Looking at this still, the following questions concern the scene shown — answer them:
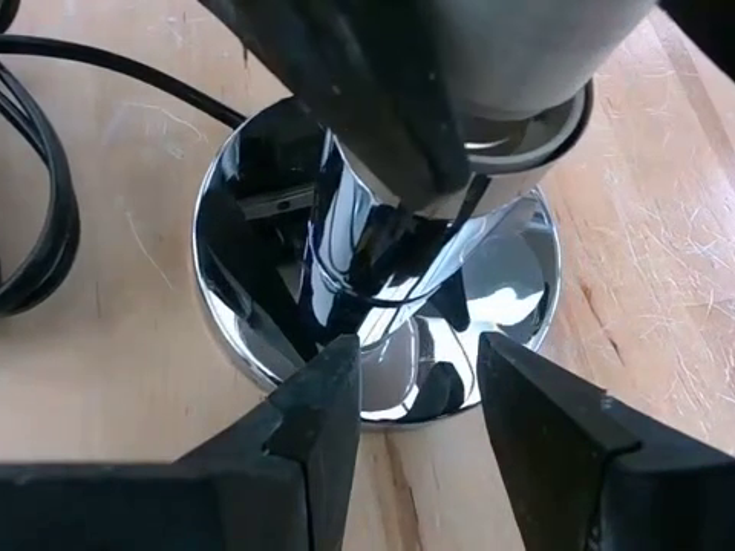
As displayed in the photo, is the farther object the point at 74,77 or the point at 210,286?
the point at 74,77

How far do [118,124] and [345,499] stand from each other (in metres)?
0.12

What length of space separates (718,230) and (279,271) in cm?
15.8

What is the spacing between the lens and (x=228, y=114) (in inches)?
6.02

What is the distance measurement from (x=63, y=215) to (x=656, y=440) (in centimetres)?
13.3

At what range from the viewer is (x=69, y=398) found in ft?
0.39

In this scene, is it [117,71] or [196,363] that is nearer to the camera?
[196,363]

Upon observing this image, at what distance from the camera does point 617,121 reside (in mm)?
187

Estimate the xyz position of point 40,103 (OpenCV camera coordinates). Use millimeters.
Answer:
(-95, -50, 146)

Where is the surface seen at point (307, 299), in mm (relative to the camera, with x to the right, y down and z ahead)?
(-15, 6, 124)

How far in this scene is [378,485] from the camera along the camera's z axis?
12.5 cm

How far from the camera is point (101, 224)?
0.447 feet

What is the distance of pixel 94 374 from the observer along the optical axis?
122 millimetres

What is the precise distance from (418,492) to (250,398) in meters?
0.05

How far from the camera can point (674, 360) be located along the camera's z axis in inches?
6.07

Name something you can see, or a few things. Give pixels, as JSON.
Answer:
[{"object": "black cord", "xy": [62, 219]}]

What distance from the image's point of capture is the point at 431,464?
12.9cm
